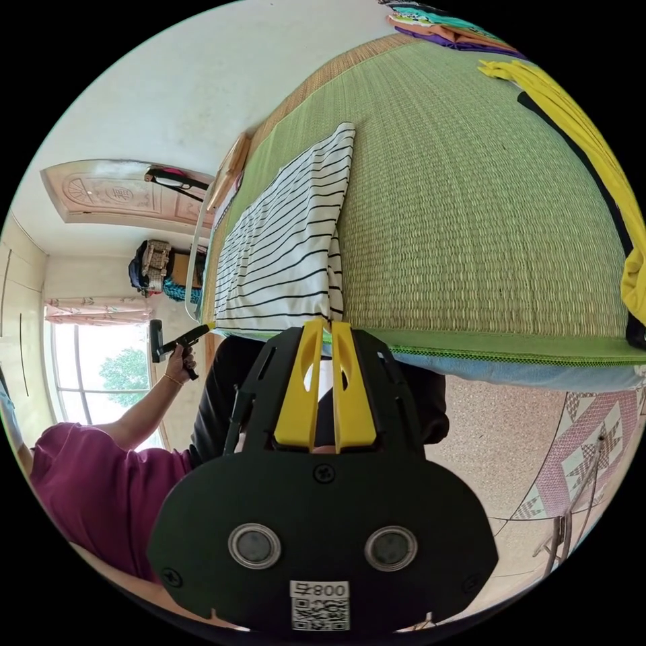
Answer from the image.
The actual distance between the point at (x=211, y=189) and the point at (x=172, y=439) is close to 369.5 centimeters.
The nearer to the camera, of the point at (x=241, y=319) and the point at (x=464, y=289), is the point at (x=464, y=289).
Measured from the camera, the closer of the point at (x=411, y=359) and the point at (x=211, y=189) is the point at (x=411, y=359).
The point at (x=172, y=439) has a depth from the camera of 229.7 centimeters.
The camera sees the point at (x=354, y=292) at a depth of 22.0 centimeters.
